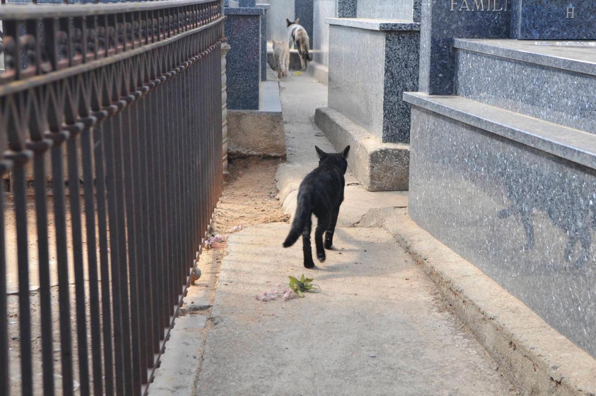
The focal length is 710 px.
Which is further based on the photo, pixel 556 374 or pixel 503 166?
pixel 503 166

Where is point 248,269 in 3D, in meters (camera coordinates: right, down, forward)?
(-0.29, 0.42, 4.20)

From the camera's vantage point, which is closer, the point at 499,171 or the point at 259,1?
the point at 499,171

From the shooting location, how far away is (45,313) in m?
1.41

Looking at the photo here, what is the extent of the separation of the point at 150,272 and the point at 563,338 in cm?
163

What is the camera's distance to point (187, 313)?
3576 millimetres

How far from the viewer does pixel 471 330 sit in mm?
3318

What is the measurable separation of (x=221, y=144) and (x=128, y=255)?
11.3 ft

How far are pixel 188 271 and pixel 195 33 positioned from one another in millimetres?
1193

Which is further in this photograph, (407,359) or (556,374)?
(407,359)

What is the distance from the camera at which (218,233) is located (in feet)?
17.3

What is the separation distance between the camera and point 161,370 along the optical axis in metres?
2.89

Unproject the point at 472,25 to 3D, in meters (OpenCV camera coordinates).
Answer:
(1.16, -1.15, 4.76)

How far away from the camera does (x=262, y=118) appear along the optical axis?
24.7 ft

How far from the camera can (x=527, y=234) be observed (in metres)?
3.24

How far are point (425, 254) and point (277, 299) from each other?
980 millimetres

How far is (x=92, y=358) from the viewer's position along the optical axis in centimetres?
174

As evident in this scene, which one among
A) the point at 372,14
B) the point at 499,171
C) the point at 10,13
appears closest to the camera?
the point at 10,13

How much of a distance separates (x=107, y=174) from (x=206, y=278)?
2.37m

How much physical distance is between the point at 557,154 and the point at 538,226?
0.38 meters

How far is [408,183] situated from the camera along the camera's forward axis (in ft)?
19.6

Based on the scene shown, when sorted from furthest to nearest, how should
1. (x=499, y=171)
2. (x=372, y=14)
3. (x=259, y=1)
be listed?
(x=259, y=1)
(x=372, y=14)
(x=499, y=171)

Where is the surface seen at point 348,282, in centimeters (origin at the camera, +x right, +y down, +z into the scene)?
(29, 48, 406)
